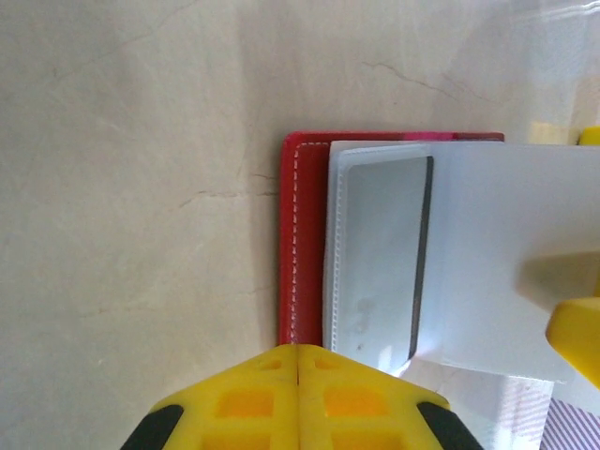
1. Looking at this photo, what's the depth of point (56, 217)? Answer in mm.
66 millimetres.
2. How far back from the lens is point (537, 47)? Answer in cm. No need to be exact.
23 centimetres.
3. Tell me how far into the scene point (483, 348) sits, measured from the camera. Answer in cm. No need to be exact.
15 centimetres.
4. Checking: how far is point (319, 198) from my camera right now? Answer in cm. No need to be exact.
10 centimetres.
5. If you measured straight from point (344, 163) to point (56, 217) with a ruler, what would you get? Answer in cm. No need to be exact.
7 centimetres.
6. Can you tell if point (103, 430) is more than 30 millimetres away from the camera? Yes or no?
Yes.
